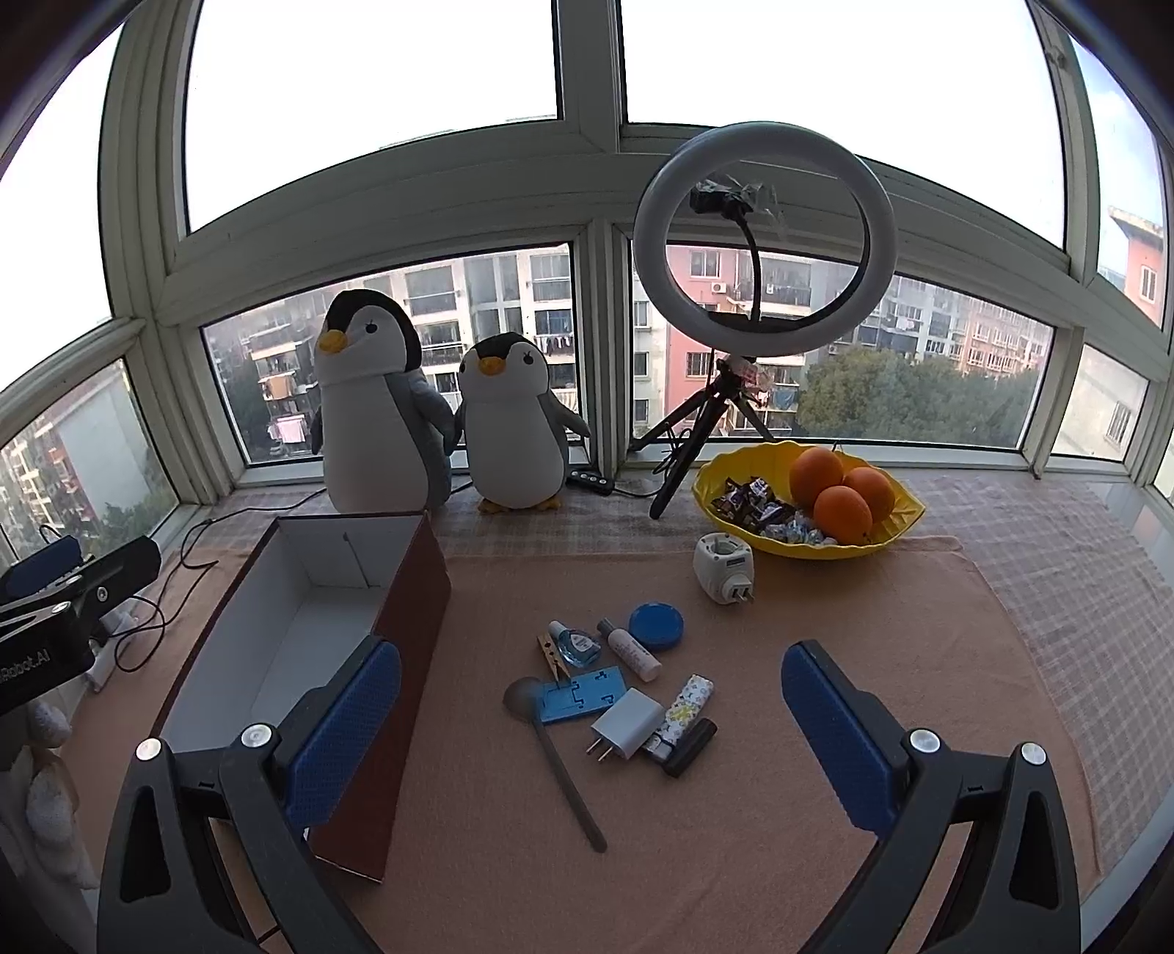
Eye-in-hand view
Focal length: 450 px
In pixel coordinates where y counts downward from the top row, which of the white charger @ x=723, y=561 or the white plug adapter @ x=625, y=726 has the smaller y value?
The white charger
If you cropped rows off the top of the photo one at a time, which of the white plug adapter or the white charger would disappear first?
The white charger
